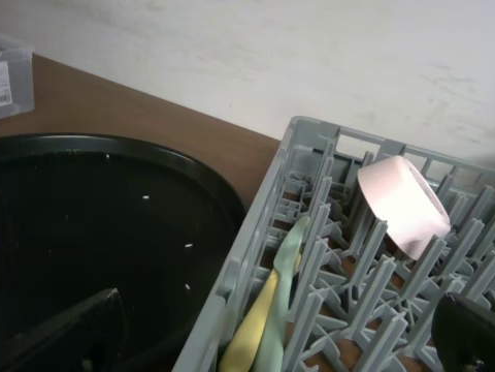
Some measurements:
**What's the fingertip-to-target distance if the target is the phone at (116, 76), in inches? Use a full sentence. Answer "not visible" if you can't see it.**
not visible

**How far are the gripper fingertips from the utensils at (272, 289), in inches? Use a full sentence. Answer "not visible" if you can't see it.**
Measured at the fingertips, my distance to the utensils at (272, 289) is 7.7 inches.

